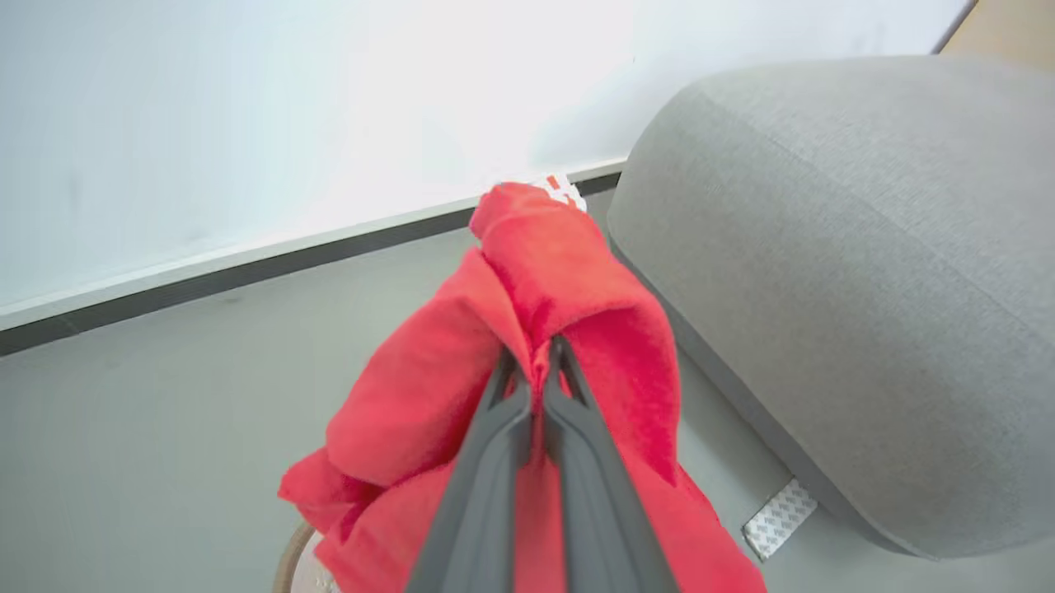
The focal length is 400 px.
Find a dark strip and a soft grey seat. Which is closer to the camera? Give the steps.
Dark strip: pixel (148, 301), depth ~ 52.9 cm
Soft grey seat: pixel (833, 211), depth ~ 35.3 cm
Depths: 35.3 < 52.9
Closer to the camera: soft grey seat
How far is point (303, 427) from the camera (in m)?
0.475
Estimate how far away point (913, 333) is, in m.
0.315
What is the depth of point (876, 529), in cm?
38.9
